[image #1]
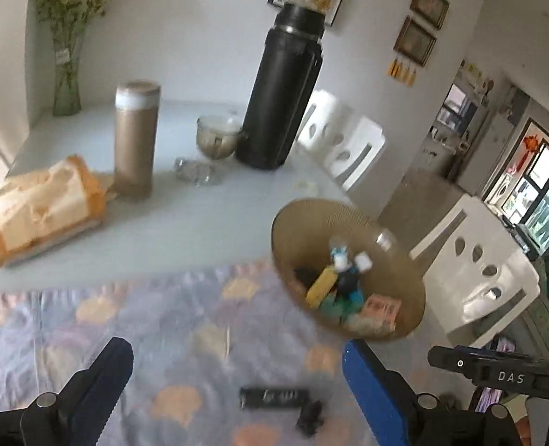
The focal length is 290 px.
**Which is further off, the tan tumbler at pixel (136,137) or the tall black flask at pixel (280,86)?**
The tall black flask

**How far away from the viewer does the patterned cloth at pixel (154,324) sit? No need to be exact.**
29 cm

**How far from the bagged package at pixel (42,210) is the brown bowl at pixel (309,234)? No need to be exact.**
41 cm

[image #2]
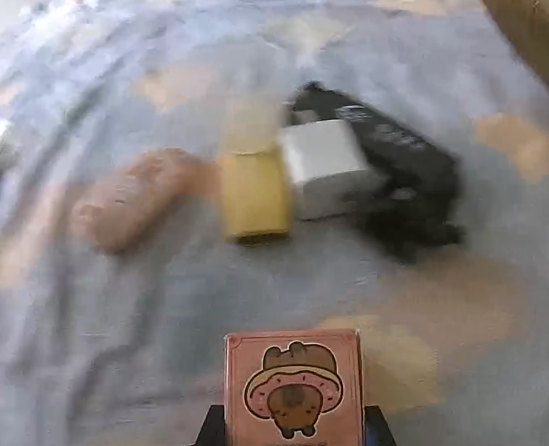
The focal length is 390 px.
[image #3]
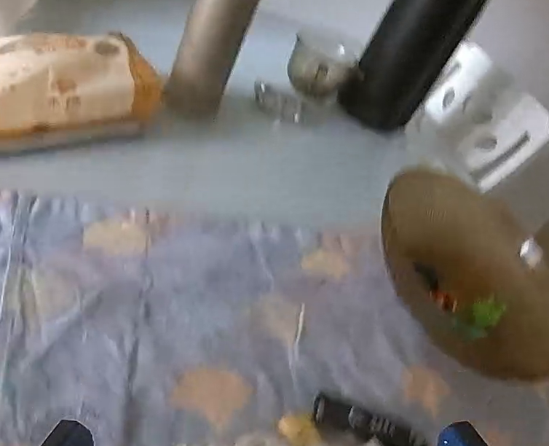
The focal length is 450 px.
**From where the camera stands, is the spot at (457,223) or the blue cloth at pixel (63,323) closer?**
The blue cloth at pixel (63,323)

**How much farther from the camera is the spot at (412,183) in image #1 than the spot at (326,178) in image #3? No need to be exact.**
311 cm

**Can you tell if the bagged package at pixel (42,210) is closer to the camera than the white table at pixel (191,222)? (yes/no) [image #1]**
Yes

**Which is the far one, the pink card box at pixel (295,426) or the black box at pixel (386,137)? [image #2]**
The black box

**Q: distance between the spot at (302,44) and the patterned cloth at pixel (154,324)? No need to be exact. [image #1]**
53 cm

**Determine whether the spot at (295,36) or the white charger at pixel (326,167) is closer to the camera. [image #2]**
The white charger at pixel (326,167)

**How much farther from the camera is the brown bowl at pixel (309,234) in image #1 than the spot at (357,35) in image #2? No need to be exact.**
25 cm

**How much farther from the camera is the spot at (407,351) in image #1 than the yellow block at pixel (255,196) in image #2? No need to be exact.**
24 cm

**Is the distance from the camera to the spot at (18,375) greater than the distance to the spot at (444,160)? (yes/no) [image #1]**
No

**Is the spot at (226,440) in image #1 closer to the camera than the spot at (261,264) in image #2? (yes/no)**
No

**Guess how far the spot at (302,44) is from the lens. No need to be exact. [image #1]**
47 cm

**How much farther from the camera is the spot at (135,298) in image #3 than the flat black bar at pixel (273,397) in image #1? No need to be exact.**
4 cm

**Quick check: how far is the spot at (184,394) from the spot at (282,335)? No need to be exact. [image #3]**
10 cm

